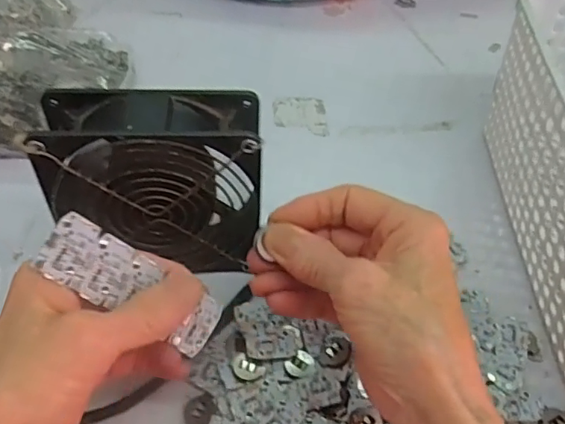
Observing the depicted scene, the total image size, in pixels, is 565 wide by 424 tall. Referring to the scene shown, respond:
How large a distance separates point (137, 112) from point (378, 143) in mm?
238

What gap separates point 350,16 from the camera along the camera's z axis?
1.948 feet

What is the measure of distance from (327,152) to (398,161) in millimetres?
60

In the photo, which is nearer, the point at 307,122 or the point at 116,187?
the point at 116,187

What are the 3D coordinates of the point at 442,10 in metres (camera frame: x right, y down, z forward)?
(0.183, -0.230, 0.615)

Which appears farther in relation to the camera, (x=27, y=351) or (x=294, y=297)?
(x=294, y=297)

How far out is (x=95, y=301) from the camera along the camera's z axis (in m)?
0.243

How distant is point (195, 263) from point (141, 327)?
0.358 feet

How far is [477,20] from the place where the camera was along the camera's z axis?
0.601 m

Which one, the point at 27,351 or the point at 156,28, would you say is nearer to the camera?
the point at 27,351

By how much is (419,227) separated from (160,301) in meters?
0.119

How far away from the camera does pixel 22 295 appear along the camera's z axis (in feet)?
0.748

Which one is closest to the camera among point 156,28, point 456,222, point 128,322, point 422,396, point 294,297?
point 422,396

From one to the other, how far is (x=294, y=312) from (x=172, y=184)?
0.096 meters

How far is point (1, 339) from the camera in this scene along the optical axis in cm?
21.9

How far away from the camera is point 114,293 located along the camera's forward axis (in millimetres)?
247

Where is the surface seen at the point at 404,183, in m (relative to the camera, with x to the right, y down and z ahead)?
(0.098, -0.023, 0.435)

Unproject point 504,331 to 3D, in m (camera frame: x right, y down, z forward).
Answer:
(0.135, 0.073, 0.328)

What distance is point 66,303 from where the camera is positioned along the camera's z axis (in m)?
0.231

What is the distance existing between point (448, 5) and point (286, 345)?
0.480 metres

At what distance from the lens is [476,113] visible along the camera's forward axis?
0.488 meters

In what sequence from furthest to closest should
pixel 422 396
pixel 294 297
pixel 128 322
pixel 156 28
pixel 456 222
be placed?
1. pixel 156 28
2. pixel 456 222
3. pixel 294 297
4. pixel 128 322
5. pixel 422 396

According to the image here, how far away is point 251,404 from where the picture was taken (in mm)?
289
